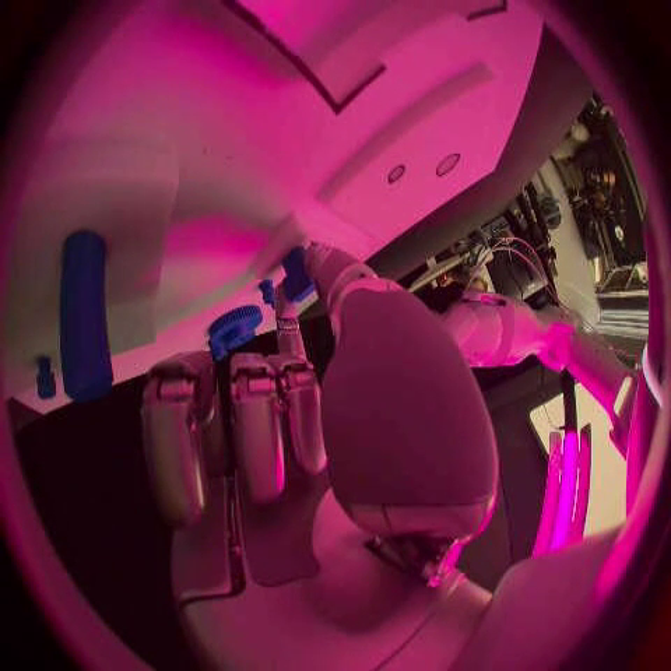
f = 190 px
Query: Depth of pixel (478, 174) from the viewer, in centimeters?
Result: about 13.7 centimeters
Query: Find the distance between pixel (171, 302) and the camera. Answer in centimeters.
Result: about 10.1 centimeters
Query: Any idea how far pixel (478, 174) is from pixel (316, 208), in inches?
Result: about 7.3 inches
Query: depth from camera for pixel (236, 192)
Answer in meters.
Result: about 0.068 meters
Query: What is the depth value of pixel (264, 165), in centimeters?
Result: about 6.4 centimeters
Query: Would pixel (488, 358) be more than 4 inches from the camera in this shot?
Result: yes
